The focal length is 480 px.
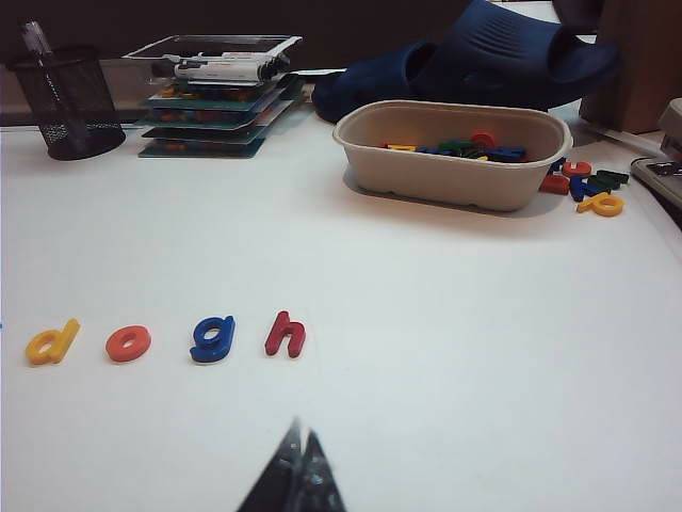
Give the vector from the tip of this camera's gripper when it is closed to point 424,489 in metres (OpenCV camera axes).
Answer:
(0.042, 0.064, 0.115)

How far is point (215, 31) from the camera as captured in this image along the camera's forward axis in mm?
656

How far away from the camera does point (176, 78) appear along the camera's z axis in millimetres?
539

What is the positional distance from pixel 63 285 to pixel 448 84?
14.57 inches

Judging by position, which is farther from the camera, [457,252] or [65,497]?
[457,252]

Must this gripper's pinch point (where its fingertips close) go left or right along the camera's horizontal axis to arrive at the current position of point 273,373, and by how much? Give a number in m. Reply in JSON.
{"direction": "left", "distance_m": 0.032}

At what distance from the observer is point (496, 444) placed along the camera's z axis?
0.226m

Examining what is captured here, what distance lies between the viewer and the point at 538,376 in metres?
0.256

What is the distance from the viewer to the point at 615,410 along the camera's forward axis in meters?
0.236

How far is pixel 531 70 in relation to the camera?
1.419 feet

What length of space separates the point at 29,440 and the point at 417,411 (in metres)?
0.195

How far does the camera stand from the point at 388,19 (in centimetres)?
62.7

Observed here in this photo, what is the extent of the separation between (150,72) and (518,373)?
19.64 inches

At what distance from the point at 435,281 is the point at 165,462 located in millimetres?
191

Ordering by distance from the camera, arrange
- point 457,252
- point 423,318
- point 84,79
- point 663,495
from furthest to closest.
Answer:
point 84,79 → point 457,252 → point 423,318 → point 663,495

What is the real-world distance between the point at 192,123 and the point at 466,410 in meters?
0.413

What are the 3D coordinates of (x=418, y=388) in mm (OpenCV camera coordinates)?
(37, 70, 254)

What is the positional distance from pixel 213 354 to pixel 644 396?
0.745ft

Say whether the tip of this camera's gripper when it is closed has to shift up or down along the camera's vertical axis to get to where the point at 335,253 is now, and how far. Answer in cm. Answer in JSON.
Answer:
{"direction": "up", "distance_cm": 3.8}

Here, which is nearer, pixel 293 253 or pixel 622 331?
pixel 622 331

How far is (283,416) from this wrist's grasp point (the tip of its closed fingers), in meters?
0.158

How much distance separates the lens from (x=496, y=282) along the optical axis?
0.320 m

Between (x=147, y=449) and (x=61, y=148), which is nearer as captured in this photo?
(x=147, y=449)

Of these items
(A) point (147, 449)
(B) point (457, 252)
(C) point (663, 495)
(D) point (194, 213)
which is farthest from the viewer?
(D) point (194, 213)

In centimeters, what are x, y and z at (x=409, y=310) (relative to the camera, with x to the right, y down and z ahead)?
(3.9, 3.5, 30.3)

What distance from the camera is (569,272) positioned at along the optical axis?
323 mm

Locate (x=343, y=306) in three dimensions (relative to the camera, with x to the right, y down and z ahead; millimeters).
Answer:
(-2, 33, 310)
